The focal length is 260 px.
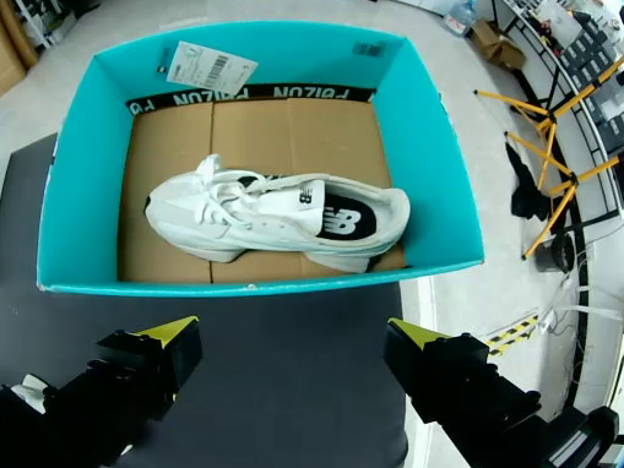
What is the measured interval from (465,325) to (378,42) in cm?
138.4

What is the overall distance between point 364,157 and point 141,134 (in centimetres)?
34.3

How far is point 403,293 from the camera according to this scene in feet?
1.139

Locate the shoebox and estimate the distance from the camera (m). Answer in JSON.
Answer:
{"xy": [269, 287], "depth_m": 0.161}

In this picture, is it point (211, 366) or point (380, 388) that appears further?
point (380, 388)

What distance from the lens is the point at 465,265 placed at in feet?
0.628

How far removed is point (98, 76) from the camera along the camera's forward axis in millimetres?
197

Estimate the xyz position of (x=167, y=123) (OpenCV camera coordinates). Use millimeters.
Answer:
(-218, -170, 325)

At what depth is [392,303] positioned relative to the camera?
332 millimetres

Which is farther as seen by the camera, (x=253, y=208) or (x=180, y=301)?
(x=180, y=301)

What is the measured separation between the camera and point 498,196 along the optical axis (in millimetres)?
1360

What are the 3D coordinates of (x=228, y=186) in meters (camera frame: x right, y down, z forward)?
(-0.082, -0.047, 0.246)

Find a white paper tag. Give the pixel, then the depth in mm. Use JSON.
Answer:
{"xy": [206, 65], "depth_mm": 264}

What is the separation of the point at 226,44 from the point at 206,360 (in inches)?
15.43

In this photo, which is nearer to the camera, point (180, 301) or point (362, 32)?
point (362, 32)

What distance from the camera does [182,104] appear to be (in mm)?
330

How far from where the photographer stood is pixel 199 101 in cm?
33.3

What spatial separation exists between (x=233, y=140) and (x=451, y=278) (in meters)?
1.255

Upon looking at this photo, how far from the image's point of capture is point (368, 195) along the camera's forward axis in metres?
0.263
